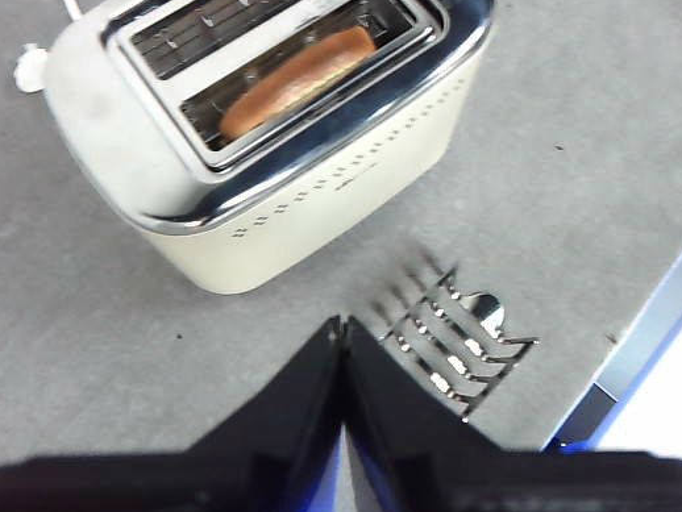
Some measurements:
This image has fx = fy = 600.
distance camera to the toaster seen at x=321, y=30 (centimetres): 36
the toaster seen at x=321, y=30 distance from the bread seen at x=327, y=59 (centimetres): 4
